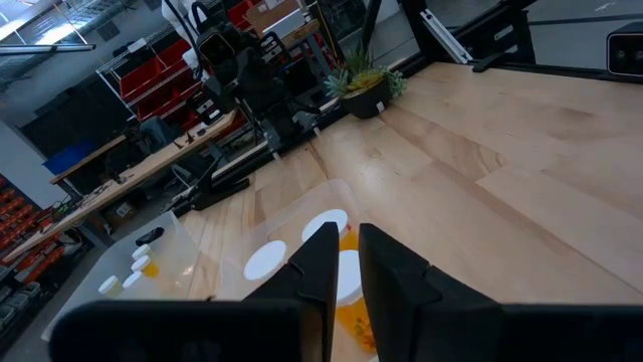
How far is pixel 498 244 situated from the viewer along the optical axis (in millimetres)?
268

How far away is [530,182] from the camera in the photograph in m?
0.303

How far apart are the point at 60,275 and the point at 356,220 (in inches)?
171.36

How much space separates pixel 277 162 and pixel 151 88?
341.8 cm

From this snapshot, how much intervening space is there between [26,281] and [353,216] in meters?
4.363

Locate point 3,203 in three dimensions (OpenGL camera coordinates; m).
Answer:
(-3.438, -0.204, -3.457)

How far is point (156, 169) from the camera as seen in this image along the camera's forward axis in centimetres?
215.4

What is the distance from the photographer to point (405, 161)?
1.463 ft

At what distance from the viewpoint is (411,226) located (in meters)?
0.337

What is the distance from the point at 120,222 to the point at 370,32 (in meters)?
3.727

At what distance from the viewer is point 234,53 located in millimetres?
518

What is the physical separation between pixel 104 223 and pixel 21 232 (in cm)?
88.5

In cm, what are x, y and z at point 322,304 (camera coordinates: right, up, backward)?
(0.0, -2.2, -6.0)

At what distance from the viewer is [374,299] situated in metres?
0.087

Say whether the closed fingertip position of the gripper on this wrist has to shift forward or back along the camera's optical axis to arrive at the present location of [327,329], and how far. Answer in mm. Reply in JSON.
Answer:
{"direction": "back", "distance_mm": 41}

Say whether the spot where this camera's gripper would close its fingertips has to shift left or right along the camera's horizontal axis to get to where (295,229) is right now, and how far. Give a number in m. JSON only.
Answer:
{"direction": "left", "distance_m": 0.049}

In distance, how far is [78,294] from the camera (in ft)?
1.486

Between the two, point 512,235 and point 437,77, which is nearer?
point 512,235

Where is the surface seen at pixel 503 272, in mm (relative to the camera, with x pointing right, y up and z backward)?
(137, -67, -246)

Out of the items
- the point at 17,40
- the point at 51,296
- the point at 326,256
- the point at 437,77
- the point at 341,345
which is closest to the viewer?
the point at 326,256

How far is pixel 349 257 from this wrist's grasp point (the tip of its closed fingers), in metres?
0.132

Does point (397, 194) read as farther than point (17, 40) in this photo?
No

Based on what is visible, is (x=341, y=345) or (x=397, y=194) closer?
(x=341, y=345)

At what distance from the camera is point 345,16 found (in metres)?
4.413

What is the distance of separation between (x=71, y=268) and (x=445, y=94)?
4409 millimetres

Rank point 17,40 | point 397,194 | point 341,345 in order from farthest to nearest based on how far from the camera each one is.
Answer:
point 17,40, point 397,194, point 341,345

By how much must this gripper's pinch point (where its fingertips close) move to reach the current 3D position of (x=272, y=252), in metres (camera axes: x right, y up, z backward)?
(-0.057, -0.043, -0.185)
